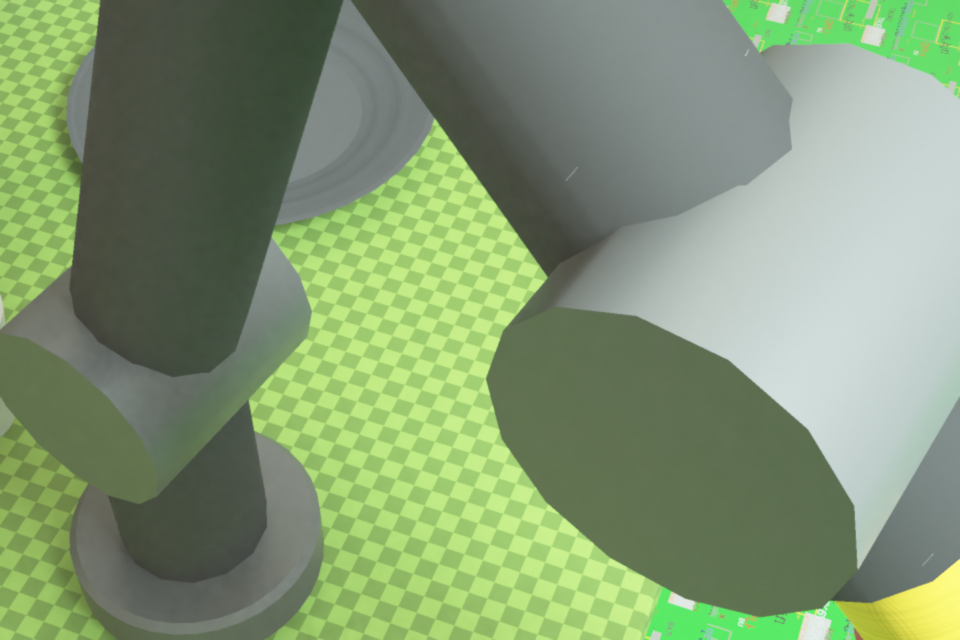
farther item, pixel 403,141 vs pixel 492,75 ... pixel 403,141
farthest of pixel 706,319 and pixel 258,331 ... pixel 258,331
measured depth of pixel 46,182 (centimetres) ... 103.5
sensor-to-pixel 264,436 distance (centimetres) ... 86.5
Euclidean pixel 492,75–pixel 706,319 (centimetres) ... 8.0
lens-to-pixel 35,16 distance (centimetres) ... 114.2
